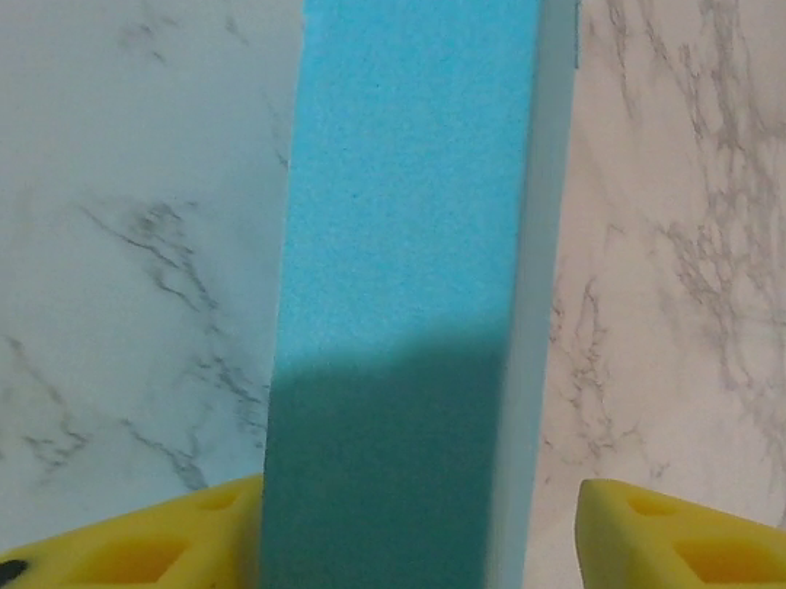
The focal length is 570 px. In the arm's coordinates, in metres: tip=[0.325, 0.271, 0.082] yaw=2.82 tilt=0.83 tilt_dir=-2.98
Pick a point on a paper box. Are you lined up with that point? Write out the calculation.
Paper box: pixel (409, 223)
Where the gripper would land if it went straight down: (243, 412)
Error right in the image ≈ -0.020 m, after correcting for the viewing angle (in raw pixels, the point is right of the landing spot)
Error up in the image ≈ 0.045 m
Image right, in the arm's axes = (cos(yaw), sin(yaw)) = (cos(2.82), sin(2.82)) = (-0.949, 0.316)
Image up, in the arm's axes = (-sin(yaw), cos(yaw)) = (-0.316, -0.949)
Move = error right * image right + error up * image up = -0.020 * (-0.949, 0.316) + 0.045 * (-0.316, -0.949) = (0.005, -0.049) m
New position = tip + move = (0.325, 0.271) + (0.005, -0.049) = (0.330, 0.222) m
Distance to move = sqrt(0.005^2 + (-0.049)^2) = 0.049 m
Lined up (within 0.02 m)? 0.049 >= 0.02, so no
